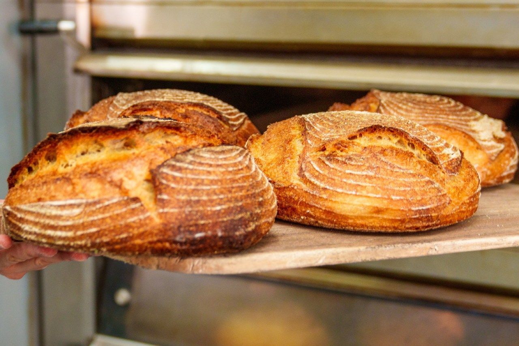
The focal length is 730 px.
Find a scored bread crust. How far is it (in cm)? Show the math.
Pixel: (138, 191)
Edge pixels: (9, 189), (275, 197)
Span in the image = √((275 - 9)² + (197 - 189)²) = 266 px
Real span ≈ 24.3 cm
Depth = focal length · real span / span in the image = 730 · 24.3 / 266 = 66.7 cm
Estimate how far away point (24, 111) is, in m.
1.183
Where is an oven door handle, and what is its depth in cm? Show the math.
Pixel: (46, 26)
Edge pixels: (18, 27), (75, 25)
Span in the image = √((75 - 18)² + (27 - 25)²) = 57 px
Real span ≈ 9.1 cm
Depth = focal length · real span / span in the image = 730 · 9.1 / 57 = 116.5 cm
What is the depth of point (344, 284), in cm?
110.1
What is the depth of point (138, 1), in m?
1.181
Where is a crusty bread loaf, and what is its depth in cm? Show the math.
Pixel: (365, 173)
Edge pixels: (246, 146), (479, 190)
Span in the image = √((479 - 246)² + (190 - 146)²) = 237 px
Real span ≈ 25.6 cm
Depth = focal length · real span / span in the image = 730 · 25.6 / 237 = 78.9 cm
